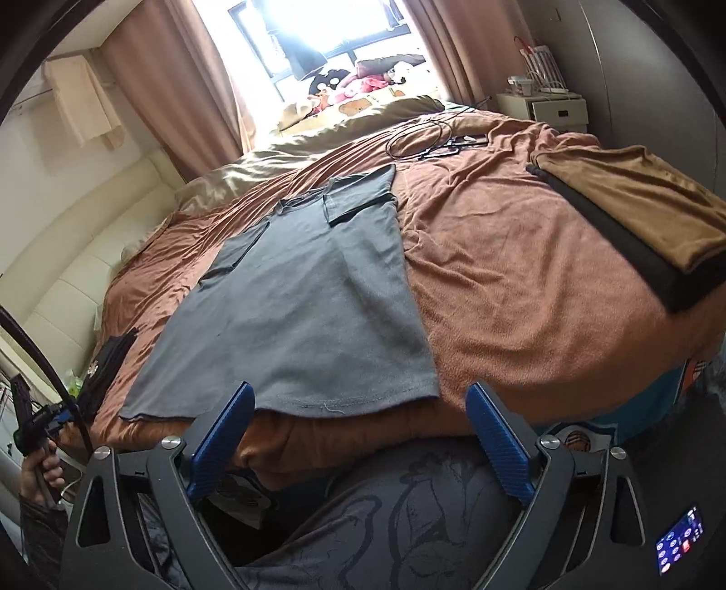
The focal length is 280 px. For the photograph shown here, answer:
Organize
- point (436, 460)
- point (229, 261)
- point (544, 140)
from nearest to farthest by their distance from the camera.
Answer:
point (436, 460) < point (544, 140) < point (229, 261)

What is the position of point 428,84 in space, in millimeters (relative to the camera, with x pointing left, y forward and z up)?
(-425, 1362, 1381)

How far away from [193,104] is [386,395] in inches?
72.04

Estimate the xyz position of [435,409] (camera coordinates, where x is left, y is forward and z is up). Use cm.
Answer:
(-6.1, 21.8, -8.4)

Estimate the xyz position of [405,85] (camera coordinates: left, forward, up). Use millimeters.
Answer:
(-283, 1386, 1373)

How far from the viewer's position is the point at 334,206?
1.977 ft

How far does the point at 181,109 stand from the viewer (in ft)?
3.741

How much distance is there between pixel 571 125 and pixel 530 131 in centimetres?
117.1

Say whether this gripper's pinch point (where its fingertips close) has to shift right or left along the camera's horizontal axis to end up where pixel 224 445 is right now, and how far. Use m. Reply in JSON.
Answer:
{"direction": "left", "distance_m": 0.051}

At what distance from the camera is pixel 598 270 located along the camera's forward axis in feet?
0.726

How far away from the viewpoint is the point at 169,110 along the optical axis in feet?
3.762

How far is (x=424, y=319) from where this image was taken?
0.927 ft

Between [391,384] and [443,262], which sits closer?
[391,384]

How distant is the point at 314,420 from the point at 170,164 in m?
2.002

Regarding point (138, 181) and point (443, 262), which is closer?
point (443, 262)

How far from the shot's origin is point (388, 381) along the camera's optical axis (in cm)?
23.4

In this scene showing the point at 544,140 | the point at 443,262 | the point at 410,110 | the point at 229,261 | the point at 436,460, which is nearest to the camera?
the point at 436,460

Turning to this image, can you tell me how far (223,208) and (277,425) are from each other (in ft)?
4.065

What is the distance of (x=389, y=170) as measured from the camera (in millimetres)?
638

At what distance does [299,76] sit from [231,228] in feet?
4.469

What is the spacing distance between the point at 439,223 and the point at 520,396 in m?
0.262

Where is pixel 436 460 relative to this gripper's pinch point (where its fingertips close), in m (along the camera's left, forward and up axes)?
(-0.060, 0.071, -0.087)

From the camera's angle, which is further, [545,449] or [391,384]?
[391,384]

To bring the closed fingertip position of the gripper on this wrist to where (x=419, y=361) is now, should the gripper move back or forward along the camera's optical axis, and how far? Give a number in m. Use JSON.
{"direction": "forward", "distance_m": 0.104}

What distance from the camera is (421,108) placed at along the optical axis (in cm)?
105.2

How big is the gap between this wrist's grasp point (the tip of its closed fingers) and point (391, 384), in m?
0.107

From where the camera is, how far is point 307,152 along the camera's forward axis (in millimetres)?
1200
